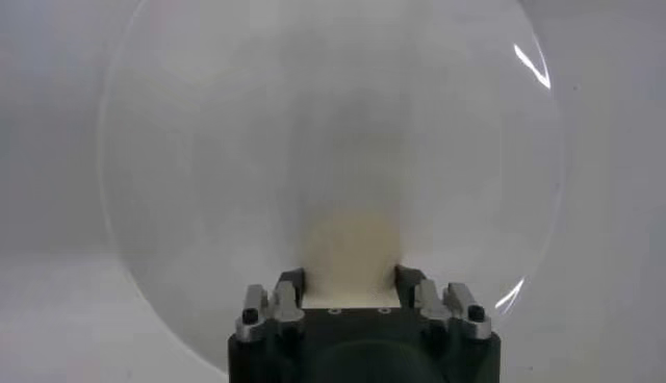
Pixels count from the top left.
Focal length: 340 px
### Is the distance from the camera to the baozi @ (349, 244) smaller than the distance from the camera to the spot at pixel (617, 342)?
yes

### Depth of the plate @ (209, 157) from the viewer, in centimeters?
21.3 cm

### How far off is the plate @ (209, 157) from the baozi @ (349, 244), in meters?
0.109 m

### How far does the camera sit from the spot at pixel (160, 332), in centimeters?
21.8 cm

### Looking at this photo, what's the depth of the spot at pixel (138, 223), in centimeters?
19.3 cm

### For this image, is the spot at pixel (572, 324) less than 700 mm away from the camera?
yes

